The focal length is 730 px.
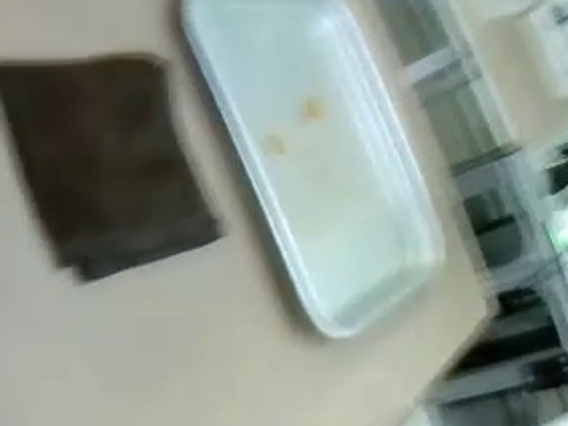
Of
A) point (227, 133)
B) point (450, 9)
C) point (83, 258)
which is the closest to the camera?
point (83, 258)

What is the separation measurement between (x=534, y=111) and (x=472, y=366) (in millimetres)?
831

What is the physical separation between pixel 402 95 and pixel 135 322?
2.003 feet

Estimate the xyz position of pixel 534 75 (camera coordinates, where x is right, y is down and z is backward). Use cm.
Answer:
(88.4, -48.1, -242.8)

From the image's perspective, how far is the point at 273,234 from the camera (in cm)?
67.7

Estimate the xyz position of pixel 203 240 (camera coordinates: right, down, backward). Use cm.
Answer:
(-6.5, 2.2, -59.3)

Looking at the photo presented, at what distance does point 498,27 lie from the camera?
2.275 meters

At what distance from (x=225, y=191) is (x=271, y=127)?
0.391ft

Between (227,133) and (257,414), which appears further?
(227,133)

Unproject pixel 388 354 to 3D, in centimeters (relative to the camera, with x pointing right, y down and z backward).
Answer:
(11.5, 15.0, -77.3)

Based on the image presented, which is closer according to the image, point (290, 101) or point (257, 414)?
point (257, 414)

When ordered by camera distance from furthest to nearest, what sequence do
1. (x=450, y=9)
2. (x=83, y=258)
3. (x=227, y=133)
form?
(x=450, y=9), (x=227, y=133), (x=83, y=258)

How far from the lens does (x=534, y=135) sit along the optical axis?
2.185 meters

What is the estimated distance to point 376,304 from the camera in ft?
2.436

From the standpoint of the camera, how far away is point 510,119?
2043 millimetres

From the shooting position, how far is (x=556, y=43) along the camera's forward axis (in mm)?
2618

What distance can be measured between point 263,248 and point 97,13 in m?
0.255

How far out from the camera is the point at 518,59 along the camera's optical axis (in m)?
2.331

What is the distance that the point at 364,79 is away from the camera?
35.31 inches

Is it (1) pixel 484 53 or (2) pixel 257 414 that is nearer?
(2) pixel 257 414

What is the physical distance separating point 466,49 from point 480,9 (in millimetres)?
229

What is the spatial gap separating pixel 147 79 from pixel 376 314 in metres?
0.321

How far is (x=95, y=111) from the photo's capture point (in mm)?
545
